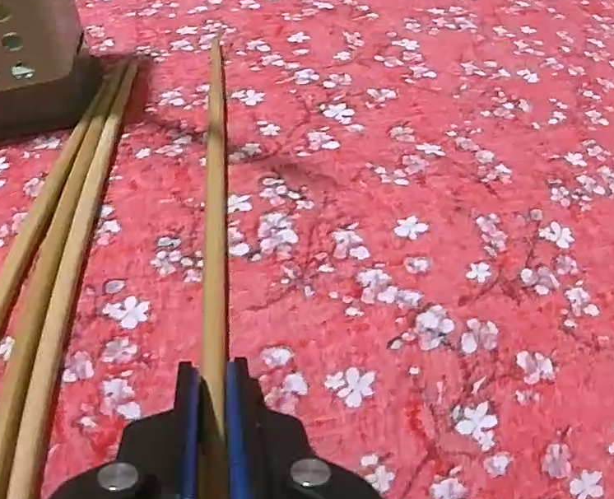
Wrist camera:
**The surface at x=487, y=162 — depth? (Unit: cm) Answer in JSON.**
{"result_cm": 19}

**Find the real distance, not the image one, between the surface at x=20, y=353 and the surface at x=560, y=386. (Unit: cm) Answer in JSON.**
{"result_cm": 16}

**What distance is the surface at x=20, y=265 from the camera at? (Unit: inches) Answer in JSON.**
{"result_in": 6}

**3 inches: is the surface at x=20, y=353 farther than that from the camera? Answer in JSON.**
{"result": true}

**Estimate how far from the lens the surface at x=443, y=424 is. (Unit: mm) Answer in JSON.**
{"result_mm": 125}

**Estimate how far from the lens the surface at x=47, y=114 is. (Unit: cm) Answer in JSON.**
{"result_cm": 19}

